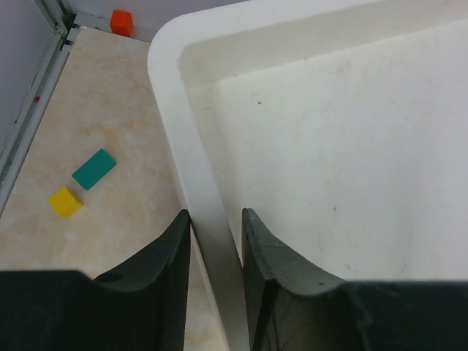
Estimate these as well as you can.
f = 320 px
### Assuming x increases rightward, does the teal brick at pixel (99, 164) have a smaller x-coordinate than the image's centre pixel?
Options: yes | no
yes

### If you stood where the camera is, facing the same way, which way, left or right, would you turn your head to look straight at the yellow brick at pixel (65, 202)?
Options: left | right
left

